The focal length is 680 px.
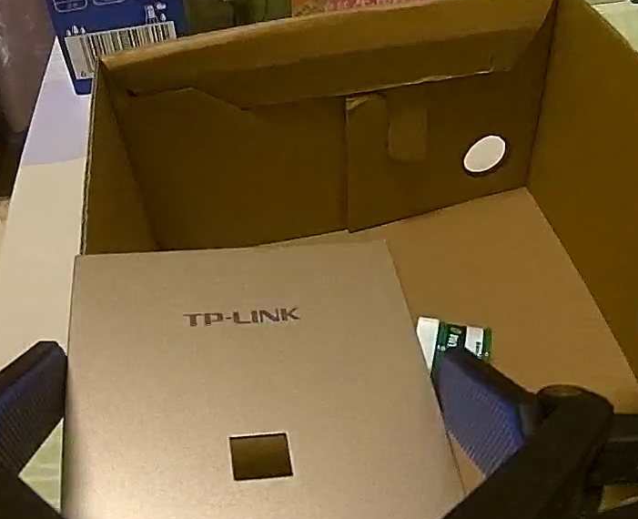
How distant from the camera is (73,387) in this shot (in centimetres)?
14.3

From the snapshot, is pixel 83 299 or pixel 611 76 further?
pixel 611 76

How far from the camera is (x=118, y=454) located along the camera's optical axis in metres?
0.134

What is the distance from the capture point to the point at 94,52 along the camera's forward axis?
16.73 inches

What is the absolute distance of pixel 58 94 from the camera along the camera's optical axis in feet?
1.485

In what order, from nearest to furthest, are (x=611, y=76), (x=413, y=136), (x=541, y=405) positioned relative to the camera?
(x=541, y=405)
(x=611, y=76)
(x=413, y=136)

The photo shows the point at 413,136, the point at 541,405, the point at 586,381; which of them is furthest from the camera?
the point at 413,136

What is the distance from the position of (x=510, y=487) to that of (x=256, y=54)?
0.224 metres

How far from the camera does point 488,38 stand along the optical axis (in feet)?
0.920

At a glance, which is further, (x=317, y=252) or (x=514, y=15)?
(x=514, y=15)

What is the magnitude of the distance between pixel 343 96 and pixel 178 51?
7.5cm

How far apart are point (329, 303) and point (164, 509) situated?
0.063m

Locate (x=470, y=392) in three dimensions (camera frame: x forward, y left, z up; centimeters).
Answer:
(13.3, -3.1, -2.7)

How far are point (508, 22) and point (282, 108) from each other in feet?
0.352

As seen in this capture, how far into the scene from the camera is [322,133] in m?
0.304

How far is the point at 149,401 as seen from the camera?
0.143 meters

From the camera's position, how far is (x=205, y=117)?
0.284 meters

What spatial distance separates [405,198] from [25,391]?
0.837 feet

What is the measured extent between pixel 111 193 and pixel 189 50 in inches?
2.63

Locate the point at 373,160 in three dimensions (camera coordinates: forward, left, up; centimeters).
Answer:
(32.4, -2.6, 4.7)

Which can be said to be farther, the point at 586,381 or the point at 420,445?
the point at 586,381

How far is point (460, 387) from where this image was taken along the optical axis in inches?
5.39

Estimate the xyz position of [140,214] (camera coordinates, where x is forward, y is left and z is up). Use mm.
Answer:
(297, 80, 20)
